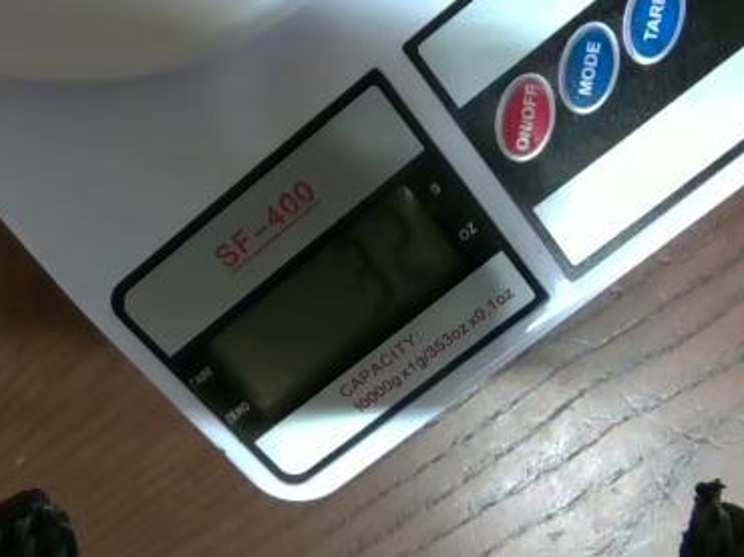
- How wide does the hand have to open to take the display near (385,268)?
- 21 millimeters
